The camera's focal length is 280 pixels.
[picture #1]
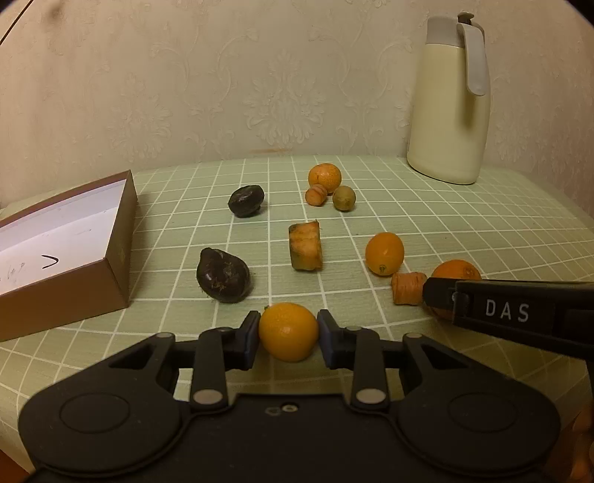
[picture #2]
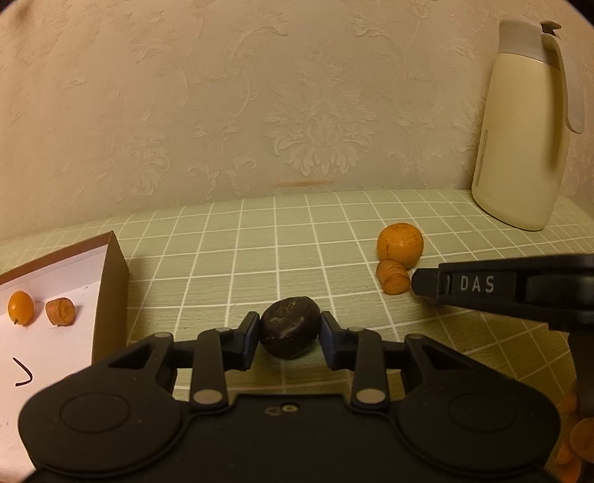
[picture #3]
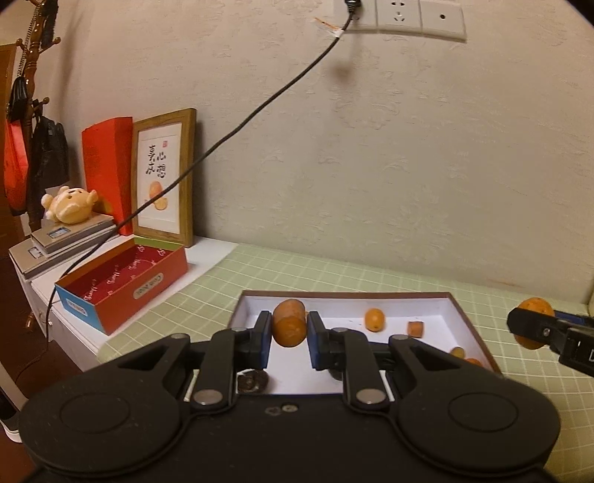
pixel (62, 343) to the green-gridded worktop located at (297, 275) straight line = 0.62 meters
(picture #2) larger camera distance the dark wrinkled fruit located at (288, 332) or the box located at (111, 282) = The box
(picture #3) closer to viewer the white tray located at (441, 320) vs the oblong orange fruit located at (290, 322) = The oblong orange fruit
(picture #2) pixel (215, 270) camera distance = 0.23 meters
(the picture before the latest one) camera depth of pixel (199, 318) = 0.19 meters
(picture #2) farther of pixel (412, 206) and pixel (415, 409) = Pixel (412, 206)
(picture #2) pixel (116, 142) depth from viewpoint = 0.29 meters
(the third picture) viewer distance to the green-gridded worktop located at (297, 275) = 0.52 meters
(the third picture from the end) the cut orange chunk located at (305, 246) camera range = 0.19 meters
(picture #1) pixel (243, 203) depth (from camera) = 0.27 meters
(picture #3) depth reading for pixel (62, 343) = 0.49 meters
